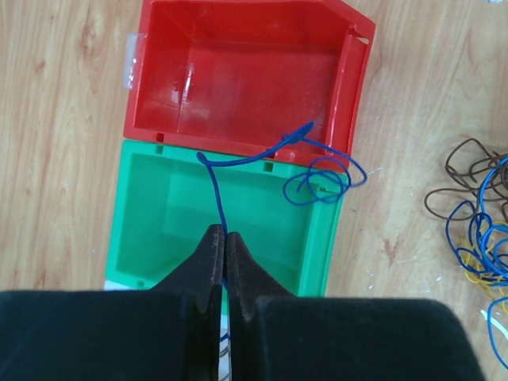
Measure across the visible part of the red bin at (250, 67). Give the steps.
Actual size ≈ 18.1 cm
Edges: (134, 78), (363, 78)
Size in the image = 363 - 134 = 229 px
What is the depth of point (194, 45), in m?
0.339
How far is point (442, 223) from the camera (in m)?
0.286
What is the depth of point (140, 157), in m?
0.294
